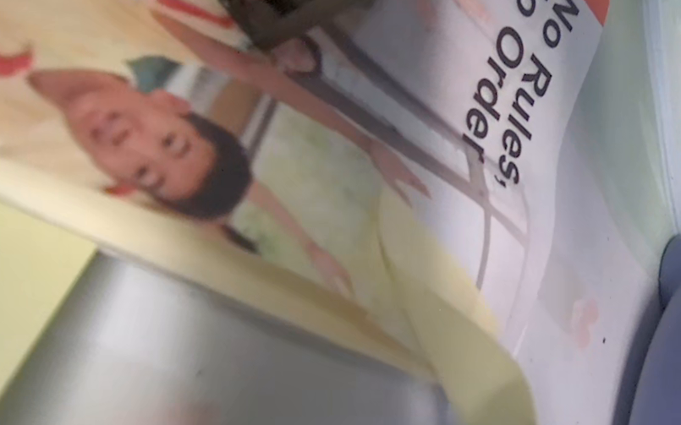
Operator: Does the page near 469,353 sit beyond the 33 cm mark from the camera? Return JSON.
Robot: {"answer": false}
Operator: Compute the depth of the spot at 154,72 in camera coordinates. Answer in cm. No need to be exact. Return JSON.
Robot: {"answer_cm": 11}
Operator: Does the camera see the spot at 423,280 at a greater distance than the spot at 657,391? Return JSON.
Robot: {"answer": false}
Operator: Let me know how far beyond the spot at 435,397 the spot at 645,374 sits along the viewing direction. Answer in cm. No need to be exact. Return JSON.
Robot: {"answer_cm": 4}
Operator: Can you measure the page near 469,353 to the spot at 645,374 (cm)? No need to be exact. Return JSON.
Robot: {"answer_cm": 8}
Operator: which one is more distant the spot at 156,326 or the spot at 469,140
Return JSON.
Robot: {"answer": "spot at 469,140"}
